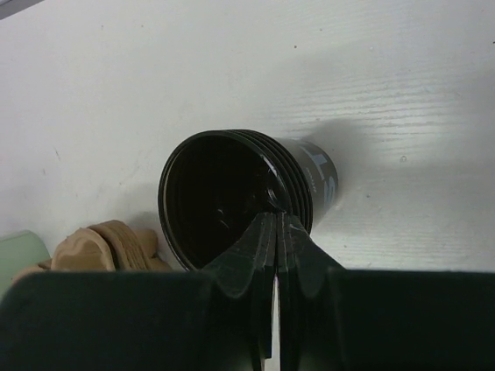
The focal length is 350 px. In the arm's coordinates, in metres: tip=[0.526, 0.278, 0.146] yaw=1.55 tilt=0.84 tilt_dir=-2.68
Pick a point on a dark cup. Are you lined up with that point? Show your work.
Dark cup: pixel (224, 176)
Going straight down, the gripper lands at: (291, 193)
Offset right in the image ≈ -0.057 m
Offset up in the image ≈ -0.001 m
Image right, in the arm's axes = (cos(yaw), sin(yaw)) = (cos(1.55), sin(1.55)) = (0.021, 1.000)
Image up, in the arm's axes = (-sin(yaw), cos(yaw)) = (-1.000, 0.021)
Move = offset right · image right + offset up · image up = -0.057 · (0.021, 1.000) + (-0.001) · (-1.000, 0.021) = (0.000, -0.057) m
Goal = tip + move = (0.526, 0.278) + (0.000, -0.057) = (0.526, 0.221) m
Distance to move = √(0.000² + (-0.057)²) = 0.057 m
Lined up (within 0.02 m)? 0.057 ≥ 0.02, so no
